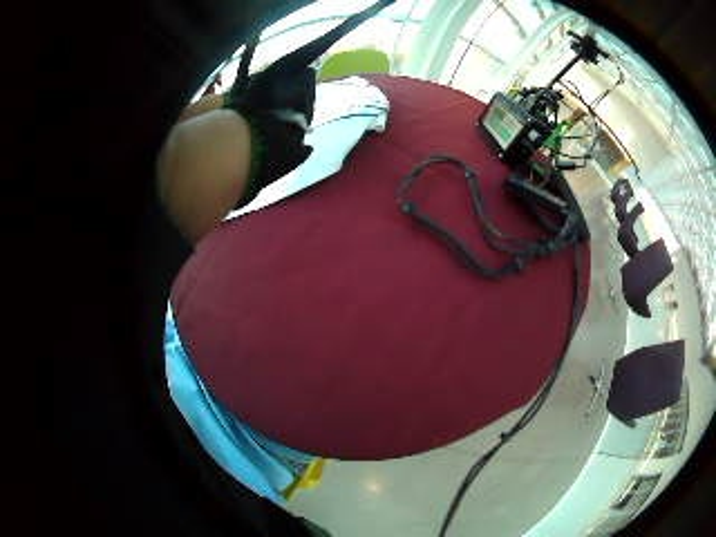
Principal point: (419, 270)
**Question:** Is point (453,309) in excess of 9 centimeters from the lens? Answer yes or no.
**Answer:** yes

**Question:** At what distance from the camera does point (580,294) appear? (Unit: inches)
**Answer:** 8.8 inches

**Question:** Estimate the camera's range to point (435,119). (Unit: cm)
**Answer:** 27.2 centimeters

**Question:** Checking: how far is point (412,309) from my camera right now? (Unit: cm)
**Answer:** 15.4 centimeters

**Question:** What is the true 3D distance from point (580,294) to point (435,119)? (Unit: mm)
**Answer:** 407 millimeters

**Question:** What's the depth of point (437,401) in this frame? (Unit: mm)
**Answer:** 133 millimeters

